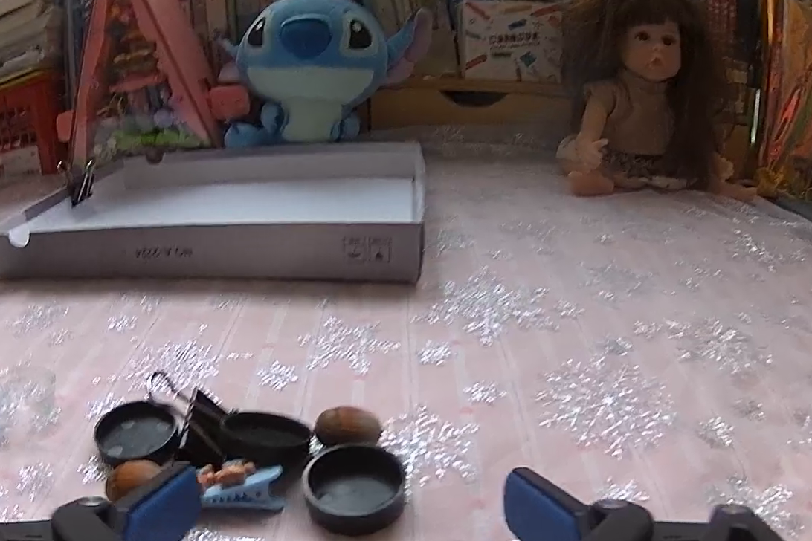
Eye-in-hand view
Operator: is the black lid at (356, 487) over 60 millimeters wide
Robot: no
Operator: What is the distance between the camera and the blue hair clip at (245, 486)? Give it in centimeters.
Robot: roughly 16.8 centimeters
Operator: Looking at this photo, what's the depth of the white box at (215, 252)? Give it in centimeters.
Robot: roughly 30.9 centimeters
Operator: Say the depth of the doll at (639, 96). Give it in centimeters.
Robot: roughly 46.3 centimeters
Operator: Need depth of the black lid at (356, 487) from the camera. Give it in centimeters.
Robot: roughly 17.9 centimeters
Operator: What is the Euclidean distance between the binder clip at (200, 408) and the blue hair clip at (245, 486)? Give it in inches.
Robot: roughly 1.6 inches
